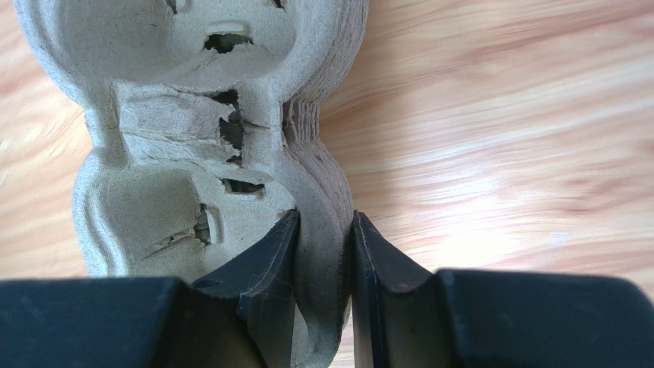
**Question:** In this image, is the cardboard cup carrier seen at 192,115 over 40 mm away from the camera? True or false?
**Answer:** True.

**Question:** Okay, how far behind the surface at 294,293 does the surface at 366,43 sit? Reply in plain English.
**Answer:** About 44 mm.

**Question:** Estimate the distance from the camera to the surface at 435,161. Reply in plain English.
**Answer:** Depth: 175 mm.

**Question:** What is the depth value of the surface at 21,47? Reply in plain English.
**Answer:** Depth: 212 mm.

